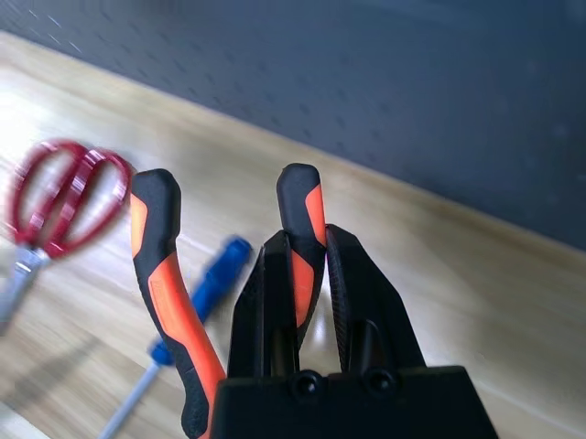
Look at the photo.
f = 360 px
I'd like the distance from the camera to the scissors at <54, 197>. Tell me briefly.
Roughly 264 millimeters.
What is the Euclidean distance between point <492, 201> and the scissors at <54, 197>? Tell me briefly.
Just about 302 millimeters.
What distance separates point <269, 380> from the camera? Tell me briefly.
Approximately 65 millimeters.
Give the depth of point <492, 201> relative to the camera. Tell me briefly.
221 millimeters.
Nearer to camera: point <107, 95>, or point <381, 301>? Answer in a sentence.
I'd say point <381, 301>.
From this vantage point, how far off is point <99, 388>? Answer in a sentence.
The depth is 222 millimeters.
Tell me the distance between the camera and point <119, 207>. Answer in a sentence.
That's 266 millimeters.
Compute the depth of point <99, 386> in camera coordinates. Tell me briefly.
Depth: 223 millimeters.
